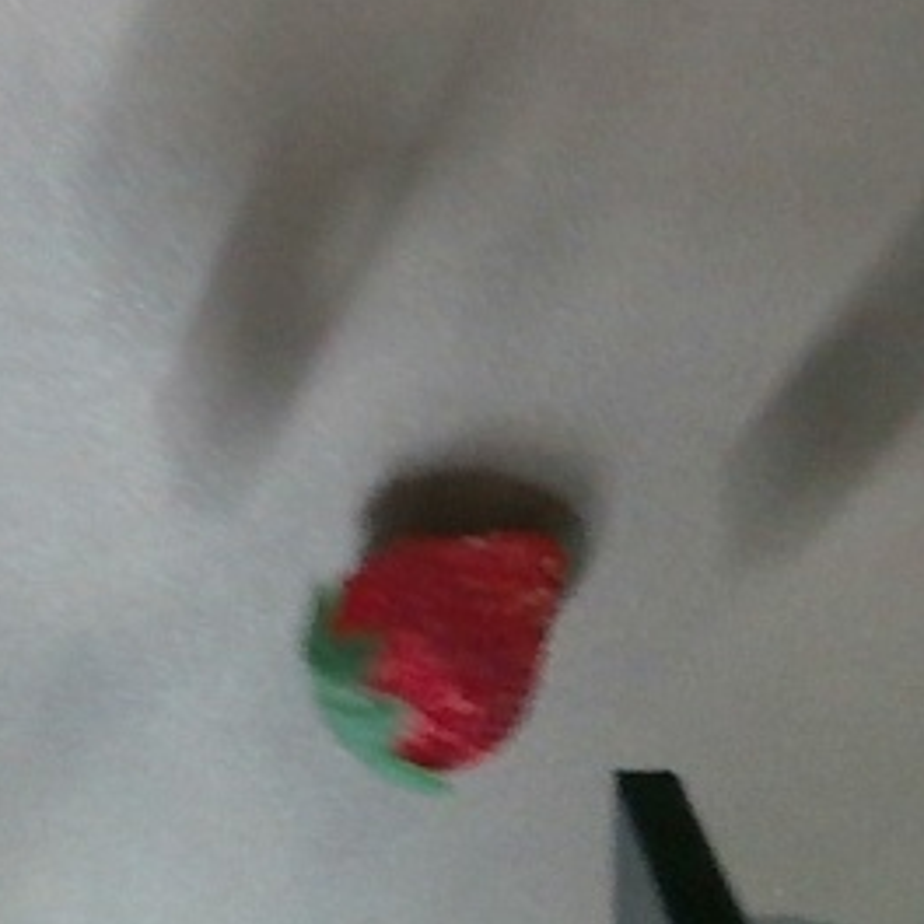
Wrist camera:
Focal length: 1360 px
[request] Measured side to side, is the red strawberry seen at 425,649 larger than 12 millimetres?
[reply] Yep.
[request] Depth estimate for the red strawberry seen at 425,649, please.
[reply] Approx. 167 millimetres.
